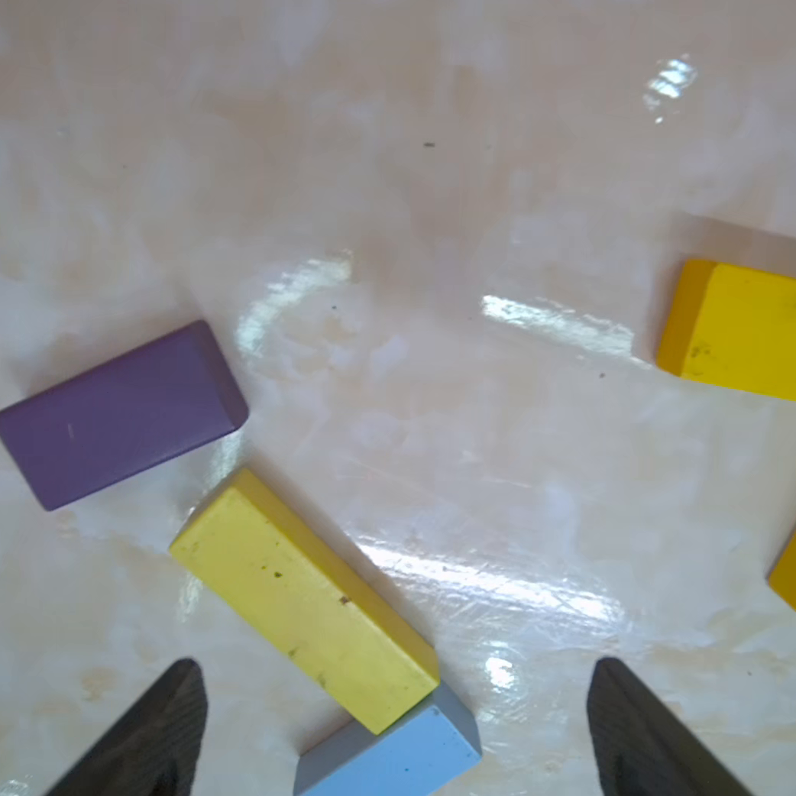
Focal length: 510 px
The purple block at <153, 402> has a depth from the camera of 137 mm.
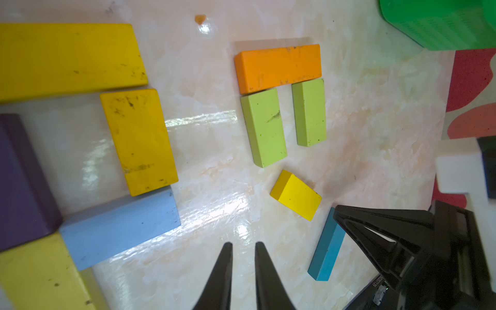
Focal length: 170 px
The orange block at <276, 67> has a depth from the camera of 145 mm.
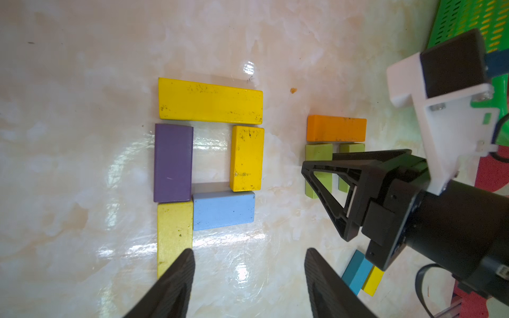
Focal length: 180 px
The short yellow block at <246, 161> has a depth from the camera of 172 mm.
